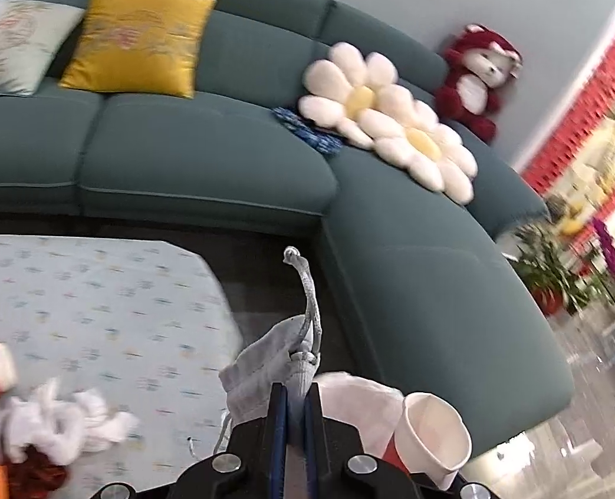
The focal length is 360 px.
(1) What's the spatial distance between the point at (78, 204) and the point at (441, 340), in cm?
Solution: 90.1 cm
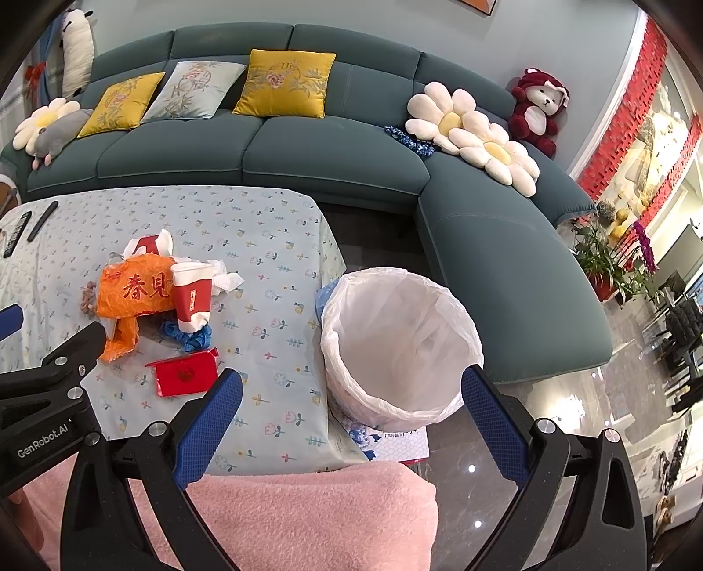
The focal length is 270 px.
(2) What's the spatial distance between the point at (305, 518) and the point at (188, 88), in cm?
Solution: 146.0 cm
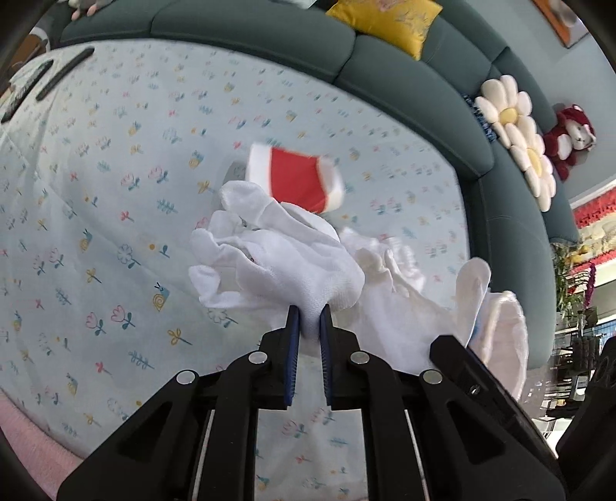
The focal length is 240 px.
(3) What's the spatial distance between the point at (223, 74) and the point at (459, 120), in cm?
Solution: 81.3 cm
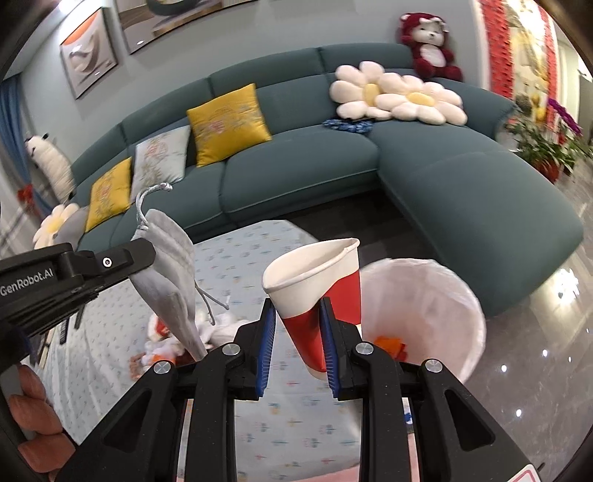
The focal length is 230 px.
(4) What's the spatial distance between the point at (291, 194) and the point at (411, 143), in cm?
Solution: 55.1 cm
